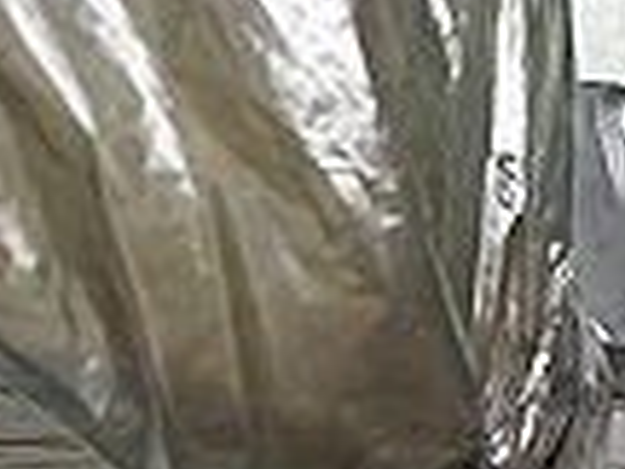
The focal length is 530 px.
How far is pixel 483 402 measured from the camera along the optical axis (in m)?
0.130

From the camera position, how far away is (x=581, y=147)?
0.541 metres

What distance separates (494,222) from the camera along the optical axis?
13.5cm

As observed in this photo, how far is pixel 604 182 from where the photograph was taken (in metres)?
0.533

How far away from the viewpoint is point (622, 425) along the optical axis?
24.0 centimetres

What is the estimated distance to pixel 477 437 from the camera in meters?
0.129

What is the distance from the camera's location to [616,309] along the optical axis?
0.511m
